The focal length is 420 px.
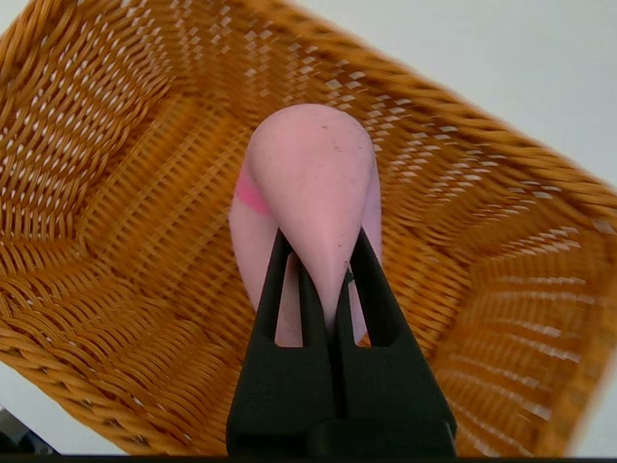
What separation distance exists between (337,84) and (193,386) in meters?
0.157

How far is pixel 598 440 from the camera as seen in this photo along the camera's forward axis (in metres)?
0.235

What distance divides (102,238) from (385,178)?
167 mm

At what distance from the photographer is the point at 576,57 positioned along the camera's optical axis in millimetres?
288

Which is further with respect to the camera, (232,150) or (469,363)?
(232,150)

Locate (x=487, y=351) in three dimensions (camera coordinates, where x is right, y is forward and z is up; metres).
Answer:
(0.085, 0.205, -0.058)

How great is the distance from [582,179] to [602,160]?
0.371ft

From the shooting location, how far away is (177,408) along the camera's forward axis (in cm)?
16.9

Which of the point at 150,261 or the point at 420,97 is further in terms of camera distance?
the point at 150,261

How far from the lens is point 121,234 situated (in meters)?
0.238

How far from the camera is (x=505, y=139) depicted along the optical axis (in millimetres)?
185

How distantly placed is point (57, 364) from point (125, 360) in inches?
1.45

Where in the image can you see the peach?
(308, 193)

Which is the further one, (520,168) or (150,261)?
(150,261)

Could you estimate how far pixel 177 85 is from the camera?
0.256m

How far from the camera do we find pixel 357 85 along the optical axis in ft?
0.644

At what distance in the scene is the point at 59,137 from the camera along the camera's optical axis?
0.678 feet

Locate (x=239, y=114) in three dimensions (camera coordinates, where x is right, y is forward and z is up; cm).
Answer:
(-4.3, 25.6, 7.3)
